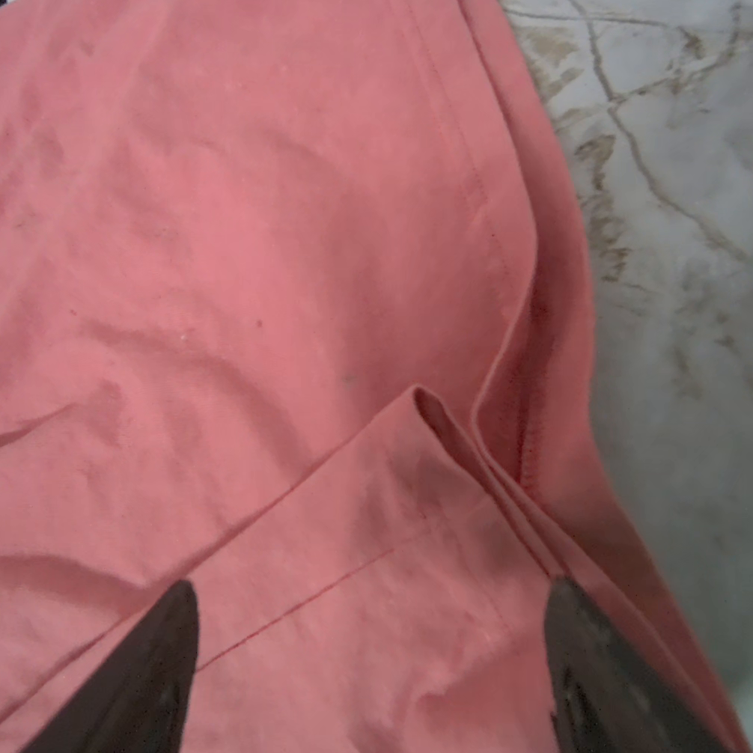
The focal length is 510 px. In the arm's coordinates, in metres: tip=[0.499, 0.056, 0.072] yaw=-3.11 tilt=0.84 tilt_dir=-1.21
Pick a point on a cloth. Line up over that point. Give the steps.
Cloth: at (160, 313)
Spot straight below the gripper: (421, 571)
Gap right in the image ≈ -0.101 m
Gap up in the image ≈ 0.079 m
Image right, in the arm's axes = (cos(yaw), sin(yaw)) = (cos(-3.11), sin(-3.11)) = (-1.000, -0.032)
Image up, in the arm's axes = (-sin(yaw), cos(yaw)) = (0.032, -1.000)
Move = gap right × image right + gap up × image up = -0.101 × (-1.000, -0.032) + 0.079 × (0.032, -1.000) = (0.104, -0.076) m
Target = tip + move = (0.499, 0.056) + (0.104, -0.076) = (0.603, -0.020) m
Distance to move = √(0.104² + (-0.076)²) = 0.129 m
Lined up already (within 0.02 m)? 0.129 ≥ 0.02, so no
